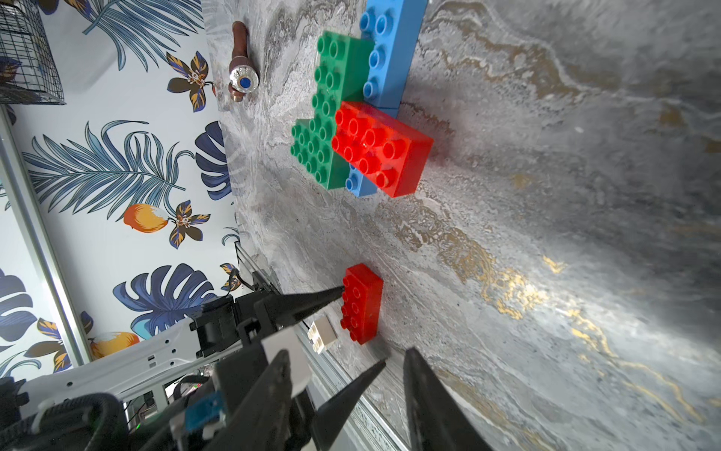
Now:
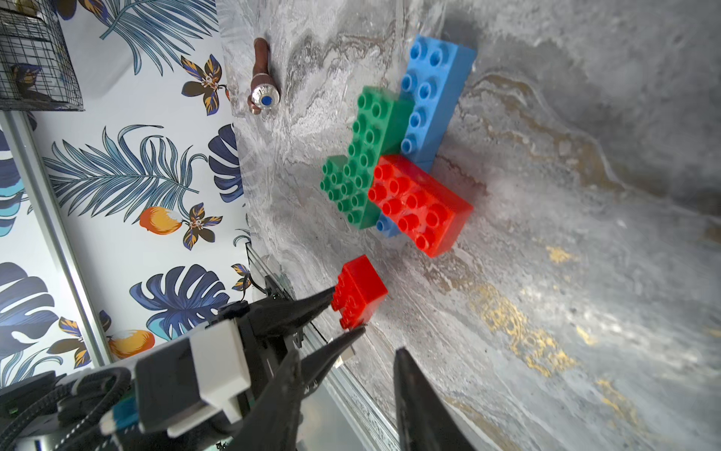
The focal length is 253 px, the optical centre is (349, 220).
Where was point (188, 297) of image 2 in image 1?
[175, 297]
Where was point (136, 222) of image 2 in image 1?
[120, 220]
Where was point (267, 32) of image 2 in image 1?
[245, 16]
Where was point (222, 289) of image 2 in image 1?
[210, 289]
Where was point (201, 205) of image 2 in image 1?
[187, 203]
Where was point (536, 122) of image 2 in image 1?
[491, 41]
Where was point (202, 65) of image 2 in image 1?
[188, 62]
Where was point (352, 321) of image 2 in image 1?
moved
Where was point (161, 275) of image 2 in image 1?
[146, 275]
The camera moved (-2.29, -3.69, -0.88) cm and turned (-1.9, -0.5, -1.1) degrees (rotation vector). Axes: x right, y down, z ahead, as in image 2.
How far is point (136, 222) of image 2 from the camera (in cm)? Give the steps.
Same point in image 1: (120, 220)
Lens distortion: small
Corrected for the turn = (120, 220) rotated by (1.9, 0.5, 1.1) degrees = (124, 207)
Disparity in y = 207 - 222 = -15 px
Pixels from centre = 207 - 220 = -13 px
Depth = (focal length * move down - pixels from centre * move ahead) / disparity = (253 * (-3.69) - (-13) * (-0.88)) / (-15) = (-933.57 - 11.44) / (-15) = -945.01 / (-15) = 63.0 cm
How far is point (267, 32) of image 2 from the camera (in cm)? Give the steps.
Same point in image 1: (245, 16)
Lens distortion: small, but non-square pixels can throw off triangulation
Depth ≈ 36.6 cm
